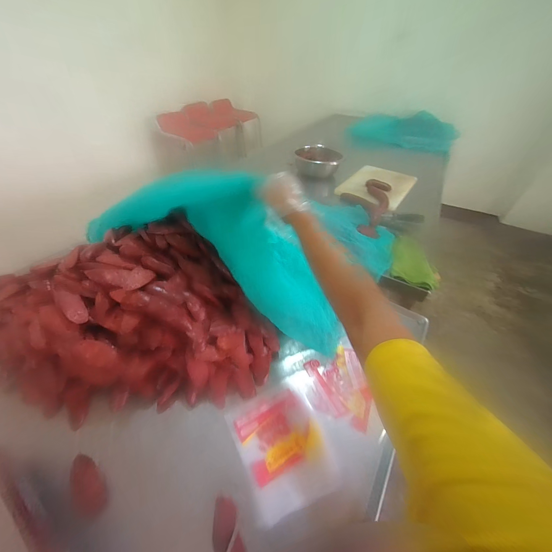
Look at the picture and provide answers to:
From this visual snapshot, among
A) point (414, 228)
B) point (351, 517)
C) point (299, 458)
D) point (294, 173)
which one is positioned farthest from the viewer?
point (294, 173)

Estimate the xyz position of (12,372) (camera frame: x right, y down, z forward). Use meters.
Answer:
(-0.550, 0.201, 0.506)

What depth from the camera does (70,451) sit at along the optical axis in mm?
441

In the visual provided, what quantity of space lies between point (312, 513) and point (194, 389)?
293 mm

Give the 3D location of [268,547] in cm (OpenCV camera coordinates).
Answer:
(-1.1, 40.3, 36.0)

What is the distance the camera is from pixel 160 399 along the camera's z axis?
499 mm

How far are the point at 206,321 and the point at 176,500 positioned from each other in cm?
29.8

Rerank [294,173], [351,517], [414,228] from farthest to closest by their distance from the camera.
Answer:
[294,173] > [414,228] > [351,517]

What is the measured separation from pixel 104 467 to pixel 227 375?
25.2cm

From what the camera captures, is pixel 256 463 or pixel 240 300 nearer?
pixel 256 463

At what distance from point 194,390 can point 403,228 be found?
1.000m

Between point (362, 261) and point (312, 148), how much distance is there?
892 millimetres

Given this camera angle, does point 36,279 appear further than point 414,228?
No

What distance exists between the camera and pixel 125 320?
0.457 metres

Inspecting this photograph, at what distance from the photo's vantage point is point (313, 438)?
0.461 m

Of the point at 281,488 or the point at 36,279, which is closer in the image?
the point at 281,488

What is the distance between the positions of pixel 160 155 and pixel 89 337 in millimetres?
2480

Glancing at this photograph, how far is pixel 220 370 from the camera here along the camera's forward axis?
0.510m

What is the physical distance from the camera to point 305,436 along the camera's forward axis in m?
0.464

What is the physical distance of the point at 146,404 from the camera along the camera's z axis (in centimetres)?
50.2

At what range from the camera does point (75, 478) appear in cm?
41.1

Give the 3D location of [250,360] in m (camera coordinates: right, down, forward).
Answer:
(-0.059, 0.192, 0.552)

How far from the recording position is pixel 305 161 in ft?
4.383
